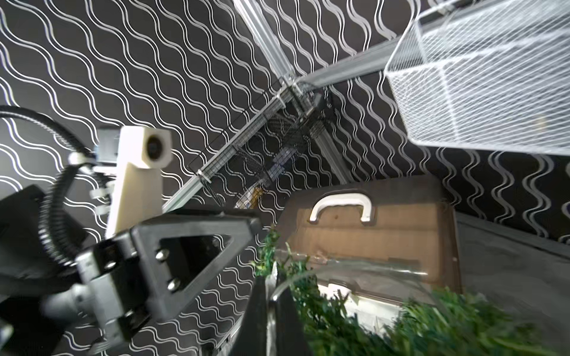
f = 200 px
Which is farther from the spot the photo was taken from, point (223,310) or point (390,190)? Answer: Point (223,310).
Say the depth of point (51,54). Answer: Approximately 14.9 inches.
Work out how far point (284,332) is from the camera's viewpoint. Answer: Approximately 2.4 inches.
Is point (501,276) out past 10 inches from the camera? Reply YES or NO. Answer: YES.
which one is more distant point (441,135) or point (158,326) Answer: Point (158,326).
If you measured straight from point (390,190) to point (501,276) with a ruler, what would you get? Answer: Approximately 9.7 inches.
